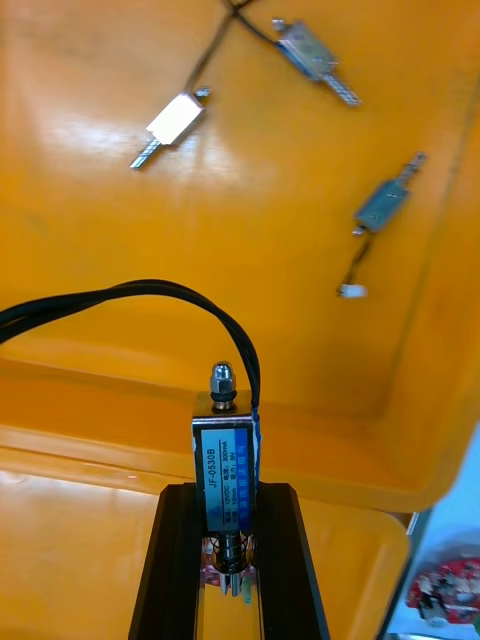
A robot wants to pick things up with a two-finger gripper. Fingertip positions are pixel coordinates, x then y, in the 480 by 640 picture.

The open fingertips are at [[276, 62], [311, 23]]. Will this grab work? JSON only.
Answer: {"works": true}

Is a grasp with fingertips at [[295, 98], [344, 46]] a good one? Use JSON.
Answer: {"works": true}

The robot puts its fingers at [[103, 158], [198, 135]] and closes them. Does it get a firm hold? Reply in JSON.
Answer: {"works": false, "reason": "slips"}

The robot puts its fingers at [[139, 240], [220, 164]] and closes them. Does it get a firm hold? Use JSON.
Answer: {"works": false, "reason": "misses"}

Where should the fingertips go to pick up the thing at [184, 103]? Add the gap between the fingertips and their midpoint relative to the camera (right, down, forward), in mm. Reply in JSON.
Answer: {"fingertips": [[144, 111], [188, 160]], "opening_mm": 37, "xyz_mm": [-37, -102, 230]}

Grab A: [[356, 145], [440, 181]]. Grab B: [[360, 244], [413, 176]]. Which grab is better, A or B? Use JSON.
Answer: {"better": "B", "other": "misses"}

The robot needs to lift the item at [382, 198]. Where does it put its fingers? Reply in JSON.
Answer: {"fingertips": [[356, 184], [399, 226]]}

